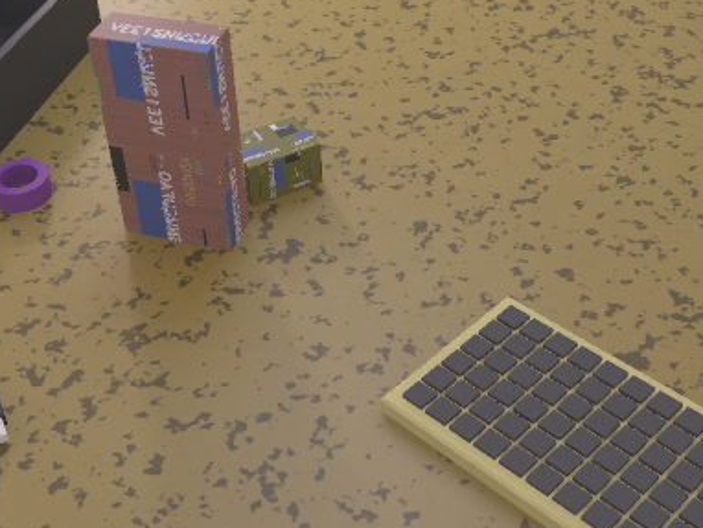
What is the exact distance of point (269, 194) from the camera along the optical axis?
87.8 cm

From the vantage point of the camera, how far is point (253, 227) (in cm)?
85.9

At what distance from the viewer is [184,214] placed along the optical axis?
2.709ft

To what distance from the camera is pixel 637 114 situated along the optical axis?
960 millimetres

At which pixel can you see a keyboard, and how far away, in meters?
(683, 506), 0.641 meters

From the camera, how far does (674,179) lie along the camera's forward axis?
891 millimetres

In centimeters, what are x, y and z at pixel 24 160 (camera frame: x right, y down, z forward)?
(-27.1, -8.5, 90.1)

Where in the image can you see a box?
(172, 127)

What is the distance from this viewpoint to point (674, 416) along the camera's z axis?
0.69 meters

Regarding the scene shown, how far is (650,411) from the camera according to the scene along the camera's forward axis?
2.278 feet

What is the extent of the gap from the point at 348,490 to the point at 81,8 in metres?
0.59

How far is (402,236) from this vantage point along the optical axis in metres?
0.85

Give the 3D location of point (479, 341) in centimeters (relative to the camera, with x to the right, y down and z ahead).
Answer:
(8.4, 5.1, 73.7)
